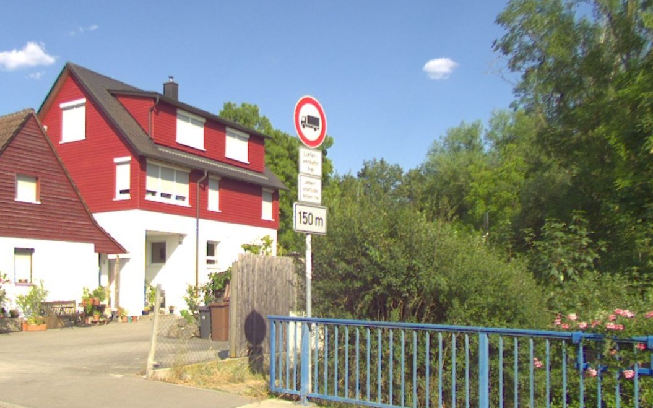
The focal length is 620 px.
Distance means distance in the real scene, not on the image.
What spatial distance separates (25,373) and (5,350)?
5.33m

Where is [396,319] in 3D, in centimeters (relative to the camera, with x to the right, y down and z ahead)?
(81, 134, 745)

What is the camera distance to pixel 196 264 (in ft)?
86.5

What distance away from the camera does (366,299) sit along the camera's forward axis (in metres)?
7.90

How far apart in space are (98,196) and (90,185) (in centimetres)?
70

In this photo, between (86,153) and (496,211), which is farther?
(496,211)

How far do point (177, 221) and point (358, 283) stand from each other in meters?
18.5

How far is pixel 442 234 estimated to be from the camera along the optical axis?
780 centimetres

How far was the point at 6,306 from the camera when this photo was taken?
53.7 ft

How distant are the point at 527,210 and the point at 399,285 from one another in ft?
88.4

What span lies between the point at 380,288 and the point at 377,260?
0.40m

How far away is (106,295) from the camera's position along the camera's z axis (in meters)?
20.9

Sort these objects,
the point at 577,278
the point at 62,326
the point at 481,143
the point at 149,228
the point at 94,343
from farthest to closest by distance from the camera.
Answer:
the point at 481,143 → the point at 149,228 → the point at 62,326 → the point at 94,343 → the point at 577,278

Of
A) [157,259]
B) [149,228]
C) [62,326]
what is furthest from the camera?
[157,259]

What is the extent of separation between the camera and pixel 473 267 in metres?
8.66

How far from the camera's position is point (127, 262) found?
23300 millimetres

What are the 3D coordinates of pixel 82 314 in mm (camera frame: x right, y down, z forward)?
(-8400, 3673, 20148)

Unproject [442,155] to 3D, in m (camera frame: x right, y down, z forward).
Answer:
(9.28, -3.76, 53.52)

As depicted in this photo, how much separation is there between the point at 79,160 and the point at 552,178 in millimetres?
21189

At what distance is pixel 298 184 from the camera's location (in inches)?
1962

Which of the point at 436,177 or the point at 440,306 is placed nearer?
the point at 440,306

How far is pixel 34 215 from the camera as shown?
19272 mm

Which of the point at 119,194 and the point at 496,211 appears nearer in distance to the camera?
the point at 119,194
